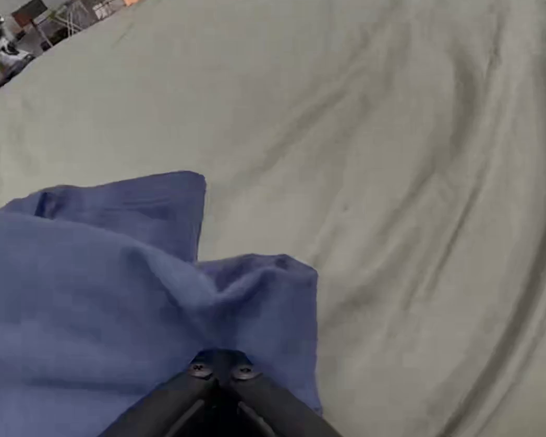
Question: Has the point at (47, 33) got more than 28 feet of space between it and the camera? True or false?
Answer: false

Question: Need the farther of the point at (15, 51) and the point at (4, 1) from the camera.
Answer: the point at (4, 1)

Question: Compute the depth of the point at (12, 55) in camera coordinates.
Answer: 7.5 feet

